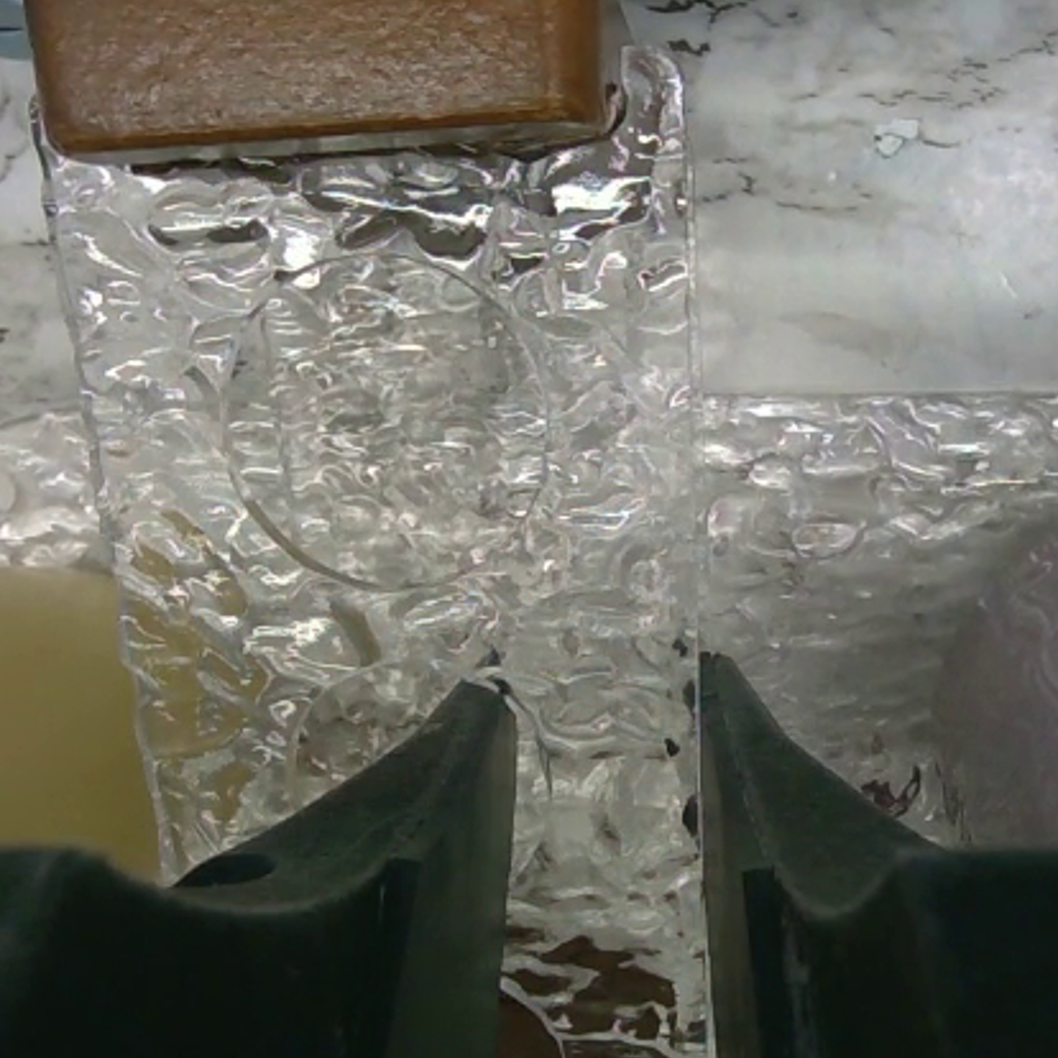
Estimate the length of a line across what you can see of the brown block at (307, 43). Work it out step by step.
True span ≈ 5.8 cm
Edges: (34, 54), (616, 31)
Span in pixels = √((616 - 34)² + (54 - 31)²) = 582 px
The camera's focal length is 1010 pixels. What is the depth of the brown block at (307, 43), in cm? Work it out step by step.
Depth = focal length · true span / span in pixels = 1010 · 5.8 / 582 = 10.1 cm
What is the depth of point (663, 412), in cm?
11.4
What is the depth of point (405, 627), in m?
0.124
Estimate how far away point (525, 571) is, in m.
0.121
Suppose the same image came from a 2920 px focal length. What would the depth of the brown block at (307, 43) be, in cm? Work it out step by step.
Depth = focal length · true span / span in pixels = 2920 · 5.8 / 582 = 29.1 cm
